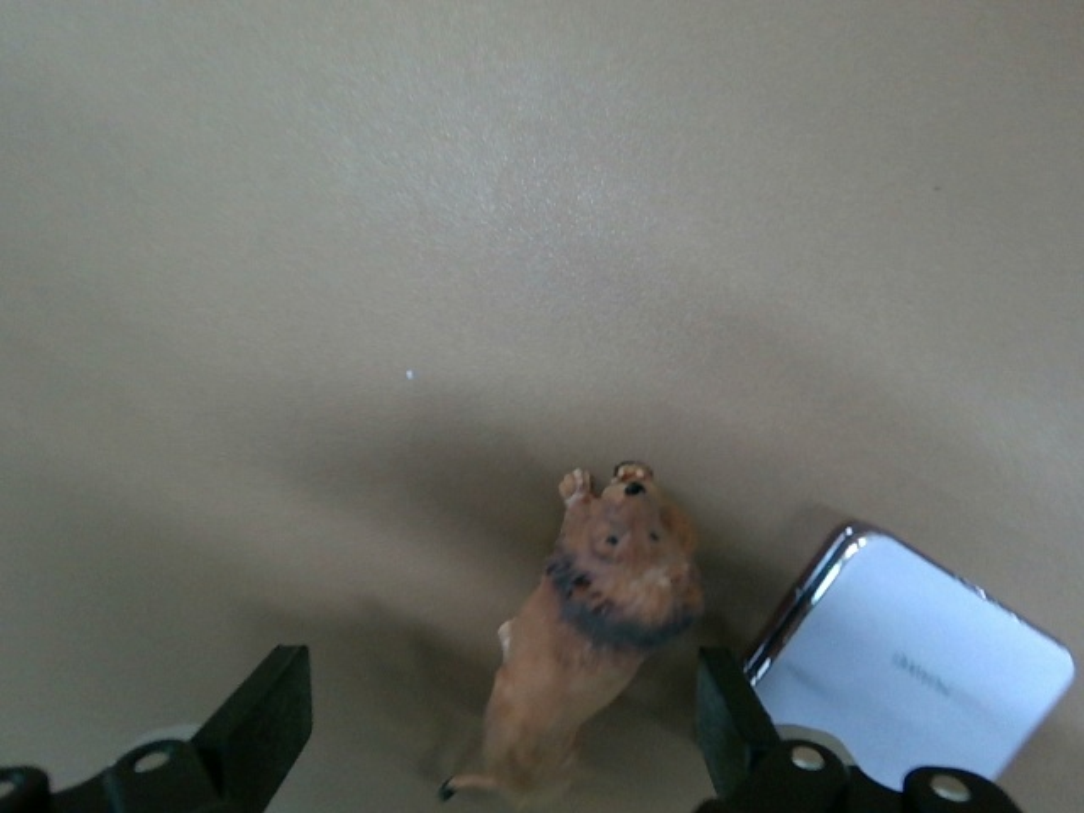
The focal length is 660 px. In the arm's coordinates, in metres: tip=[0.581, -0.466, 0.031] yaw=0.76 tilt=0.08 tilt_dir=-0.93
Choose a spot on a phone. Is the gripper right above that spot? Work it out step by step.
Phone: pixel (886, 652)
Where the gripper would land: (507, 652)
Gap right in the image ≈ 0.111 m
Gap up in the image ≈ -0.017 m
Image right, in the arm's axes = (cos(yaw), sin(yaw)) = (cos(0.76), sin(0.76)) = (0.725, 0.689)
Image up, in the arm's axes = (-sin(yaw), cos(yaw)) = (-0.689, 0.725)
Move = gap right × image right + gap up × image up = 0.111 × (0.725, 0.689) + (-0.017) × (-0.689, 0.725) = (0.092, 0.064) m
Target = tip + move = (0.581, -0.466) + (0.092, 0.064) = (0.673, -0.402) m
Length of the move = √(0.092² + 0.064²) = 0.112 m
Lined up (within 0.02 m)? 0.112 ≥ 0.02, so no
